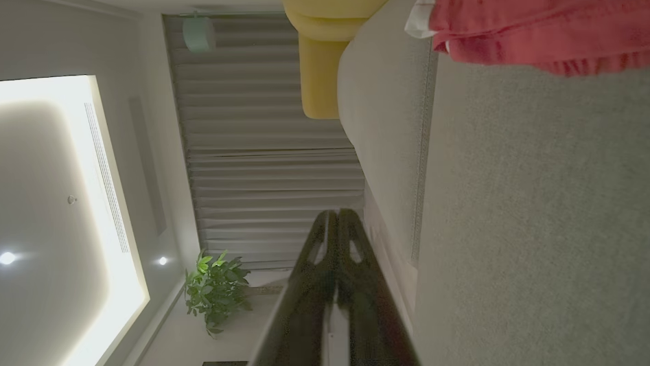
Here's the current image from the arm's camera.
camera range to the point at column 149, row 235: 3.70 meters.
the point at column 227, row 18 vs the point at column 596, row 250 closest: The point at column 596, row 250.
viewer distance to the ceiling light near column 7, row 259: 2.19 meters.
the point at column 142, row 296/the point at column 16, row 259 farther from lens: The point at column 142, row 296.
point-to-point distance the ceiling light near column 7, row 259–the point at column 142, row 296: 1.45 meters.
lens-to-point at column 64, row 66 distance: 2.49 meters.
